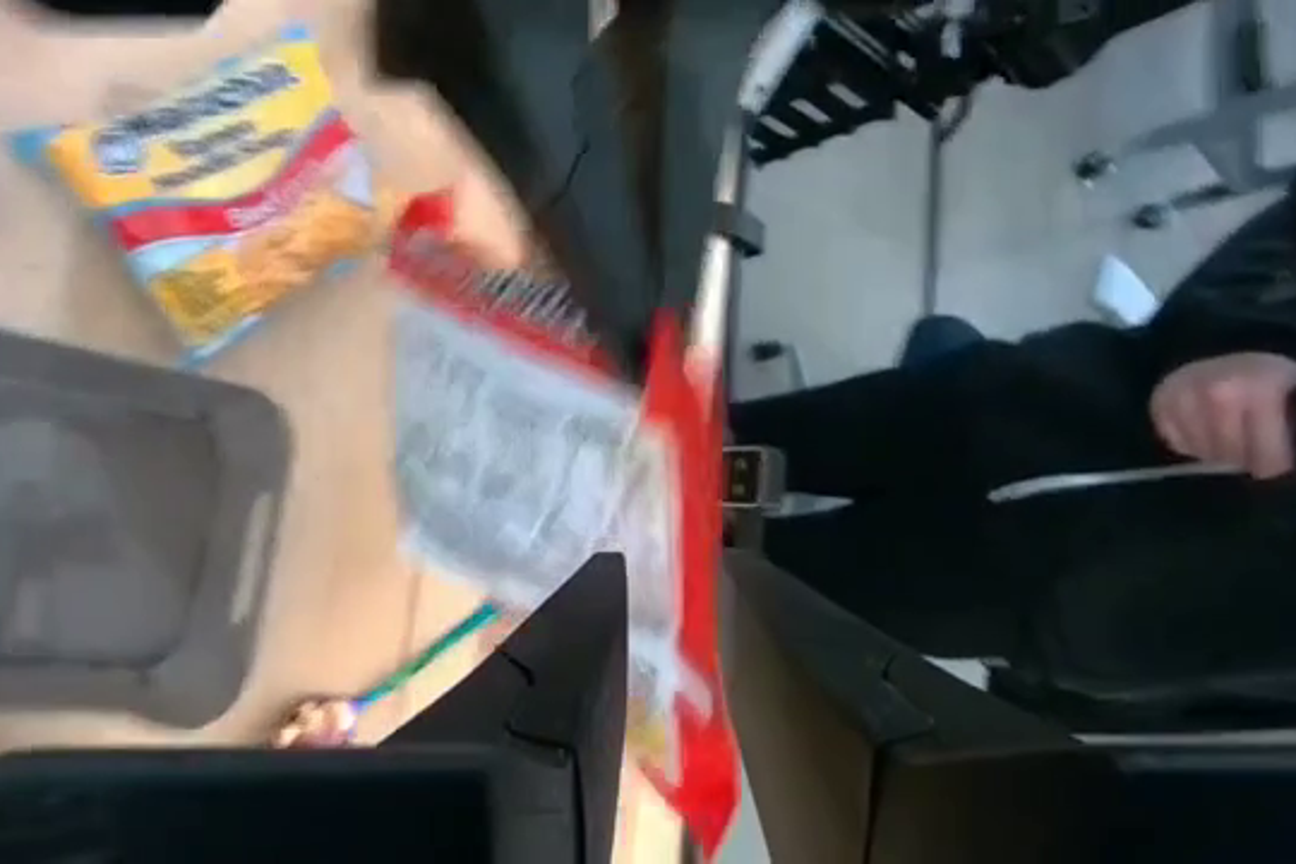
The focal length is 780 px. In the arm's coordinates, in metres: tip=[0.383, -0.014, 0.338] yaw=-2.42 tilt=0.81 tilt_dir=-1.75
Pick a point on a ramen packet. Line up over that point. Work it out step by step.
Ramen packet: at (558, 459)
Going straight down, the gripper lands at: (422, 562)
Gap right in the image ≈ 0.009 m
Gap up in the image ≈ 0.020 m
Image right, in the arm's axes = (cos(yaw), sin(yaw)) = (cos(-2.42), sin(-2.42)) = (-0.751, -0.661)
Image up, in the arm's axes = (-sin(yaw), cos(yaw)) = (0.661, -0.751)
Move = gap right · image right + gap up · image up = 0.009 · (-0.751, -0.661) + 0.020 · (0.661, -0.751) = (0.006, -0.021) m
Goal = tip + move = (0.383, -0.014) + (0.006, -0.021) = (0.389, -0.035) m
Distance to move = √(0.006² + (-0.021)²) = 0.022 m
Lined up already (within 0.02 m)? 0.022 ≥ 0.02, so no
